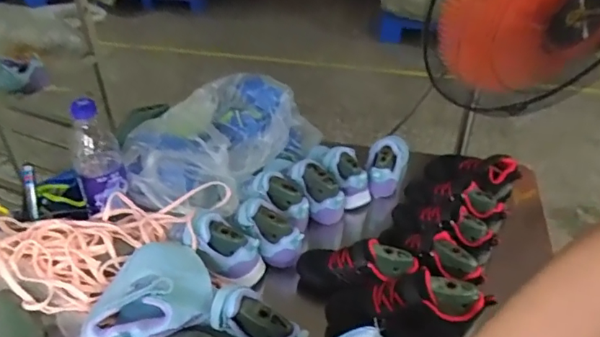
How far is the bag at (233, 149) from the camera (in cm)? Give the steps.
Opposite edges: (133, 200), (292, 91)
Real size across the view ≈ 32.0 cm
Size in the image = sqrt((292 - 133)^2 + (200 - 91)^2) = 193 px
Focal length ≈ 490 px
Distance from the camera = focal length * real size / size in the image = 490 * 32.0 / 193 = 81.2 cm
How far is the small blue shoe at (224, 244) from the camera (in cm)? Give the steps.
Opposite edges: (192, 222), (265, 272)
Real size across the view ≈ 12.1 cm
Size in the image = sqrt((265 - 192)^2 + (272 - 222)^2) = 88 px
Distance from the camera = focal length * real size / size in the image = 490 * 12.1 / 88 = 67.4 cm
